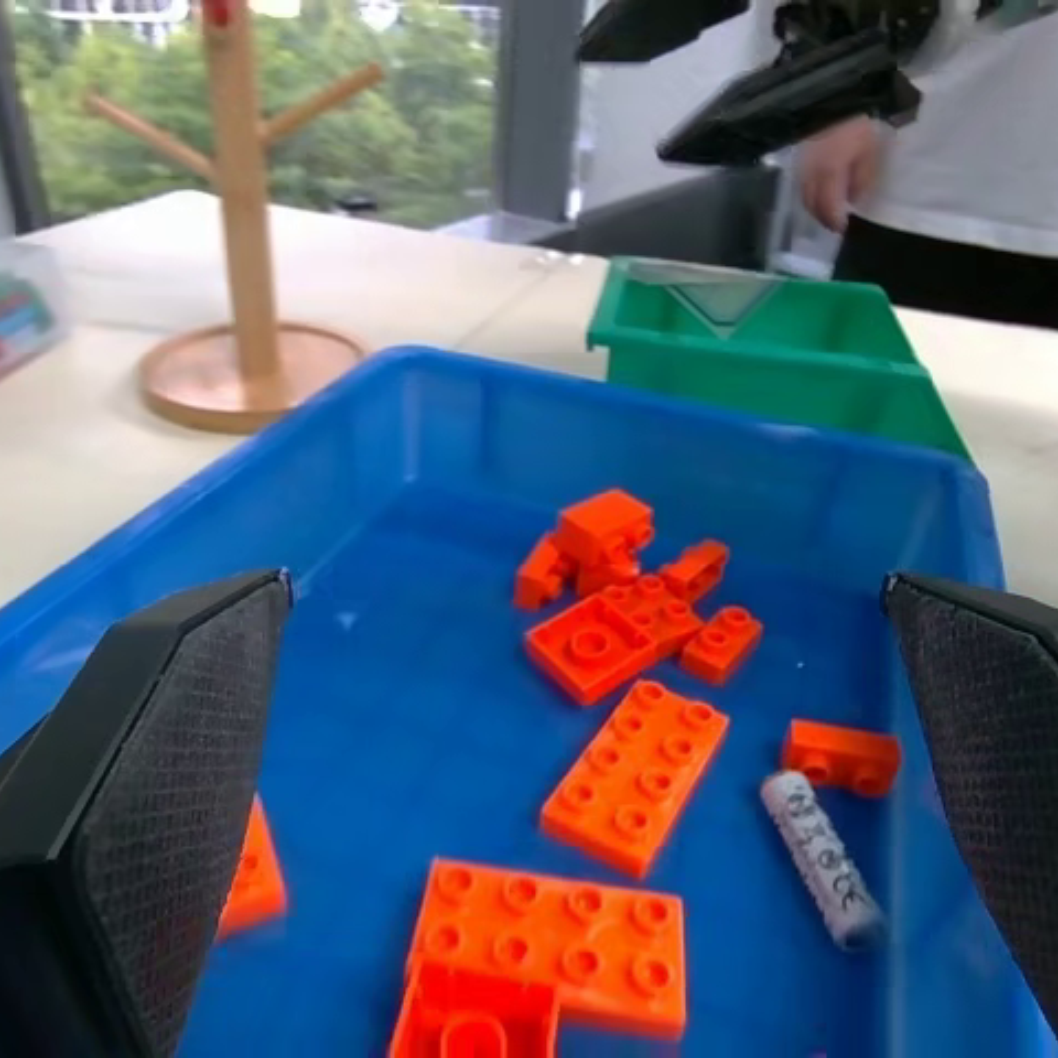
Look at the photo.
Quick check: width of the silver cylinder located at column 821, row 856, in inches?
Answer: approx. 0.5 inches
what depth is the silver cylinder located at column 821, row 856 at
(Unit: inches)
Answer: approx. 8.5 inches
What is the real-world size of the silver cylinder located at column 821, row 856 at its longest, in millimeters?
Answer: approx. 47 millimeters
